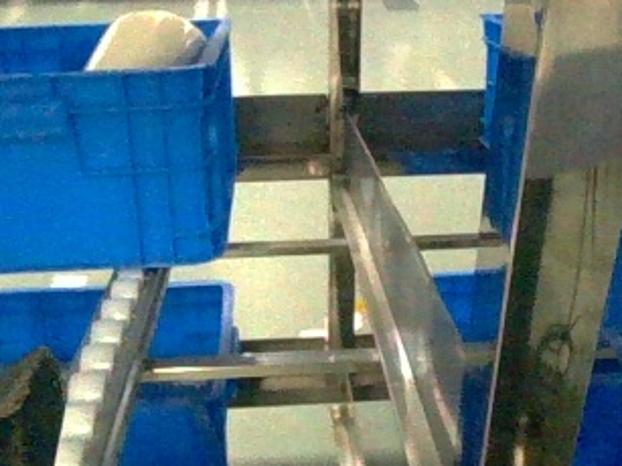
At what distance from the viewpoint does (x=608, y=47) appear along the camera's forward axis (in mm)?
234

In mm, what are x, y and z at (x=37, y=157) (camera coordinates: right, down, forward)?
(-206, -58, 626)

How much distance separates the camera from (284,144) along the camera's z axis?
1.066 metres

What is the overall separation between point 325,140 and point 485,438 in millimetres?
770

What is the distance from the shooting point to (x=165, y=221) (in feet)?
2.155

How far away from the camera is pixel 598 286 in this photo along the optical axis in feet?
0.941

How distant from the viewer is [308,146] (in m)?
1.068

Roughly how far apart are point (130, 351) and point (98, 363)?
0.112 feet

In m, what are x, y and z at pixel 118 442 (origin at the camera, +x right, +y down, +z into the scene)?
(-0.121, 0.133, 0.530)

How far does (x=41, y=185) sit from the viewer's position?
63.6 centimetres

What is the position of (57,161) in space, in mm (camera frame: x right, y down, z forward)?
(-191, -55, 629)

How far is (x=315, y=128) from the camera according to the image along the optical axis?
1.062 m

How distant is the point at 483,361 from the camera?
12.53 inches

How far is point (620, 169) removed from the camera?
0.849ft
